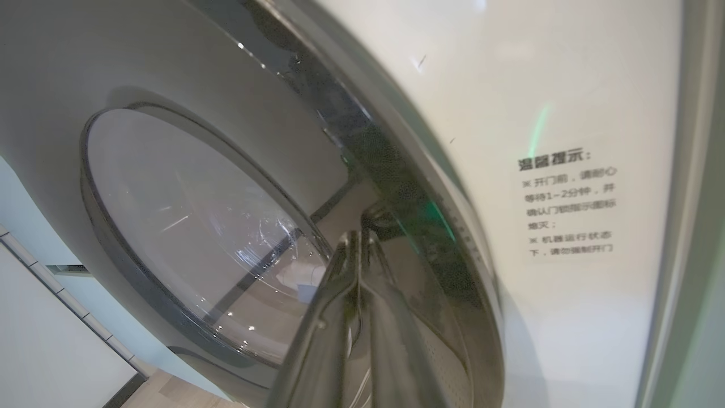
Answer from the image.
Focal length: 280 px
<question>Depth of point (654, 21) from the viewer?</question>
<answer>2.0 inches</answer>
